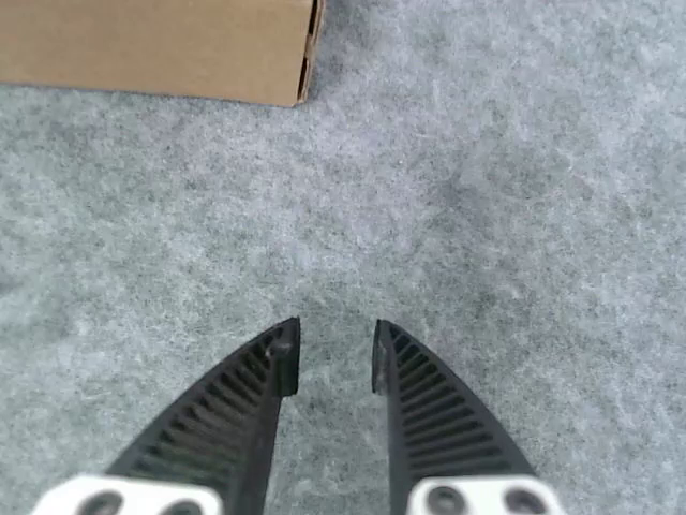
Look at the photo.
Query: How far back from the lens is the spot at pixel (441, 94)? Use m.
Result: 0.175 metres
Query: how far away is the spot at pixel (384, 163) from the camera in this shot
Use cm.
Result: 16.5 centimetres
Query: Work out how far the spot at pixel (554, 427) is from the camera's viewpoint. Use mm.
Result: 156 millimetres
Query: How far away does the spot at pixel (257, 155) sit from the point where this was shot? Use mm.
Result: 159 millimetres
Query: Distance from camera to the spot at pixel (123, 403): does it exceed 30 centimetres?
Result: no
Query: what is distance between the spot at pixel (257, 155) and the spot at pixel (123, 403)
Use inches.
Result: 3.4 inches
